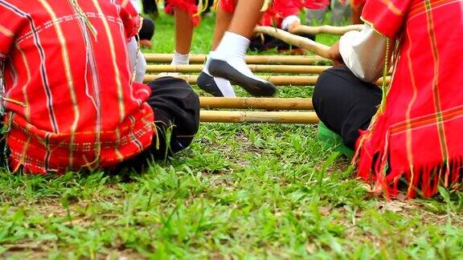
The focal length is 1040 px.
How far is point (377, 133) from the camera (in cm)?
265.0
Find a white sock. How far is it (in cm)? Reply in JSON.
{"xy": [234, 53], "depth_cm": 326.2}
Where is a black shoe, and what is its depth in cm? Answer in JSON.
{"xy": [241, 79], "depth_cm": 320.4}
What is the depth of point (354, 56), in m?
2.696
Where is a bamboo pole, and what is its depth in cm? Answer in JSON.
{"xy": [272, 79], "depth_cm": 373.1}
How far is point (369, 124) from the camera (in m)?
2.738
